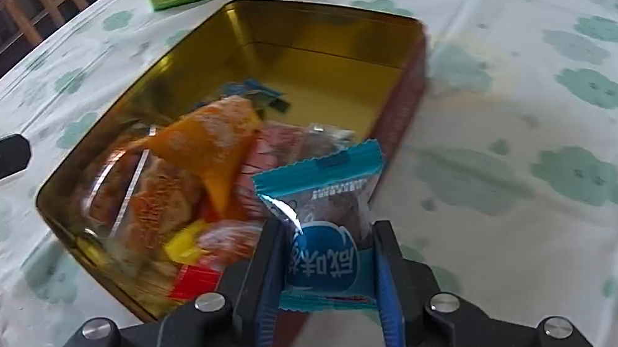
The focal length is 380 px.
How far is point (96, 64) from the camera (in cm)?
38.8
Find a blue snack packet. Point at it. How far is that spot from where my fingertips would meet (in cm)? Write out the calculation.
Where the fingertips would meet: at (328, 234), depth: about 12.9 cm
Blue snack packet: at (320, 197), depth: about 11.6 cm
Ahead = object depth - fingertip depth = 11.6 - 12.9 = -1.3 cm
Right of the fingertips: about -0.3 cm
Down from the fingertips: about -1.6 cm
Distance = sqrt(ahead^2 + right^2 + down^2) = sqrt((-1.3)^2 + (-0.3)^2 + (-1.6)^2) = 2.1 cm
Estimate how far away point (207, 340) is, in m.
0.067
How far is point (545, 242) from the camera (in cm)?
17.7
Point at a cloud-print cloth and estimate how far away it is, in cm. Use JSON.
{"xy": [609, 158], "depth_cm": 20.1}
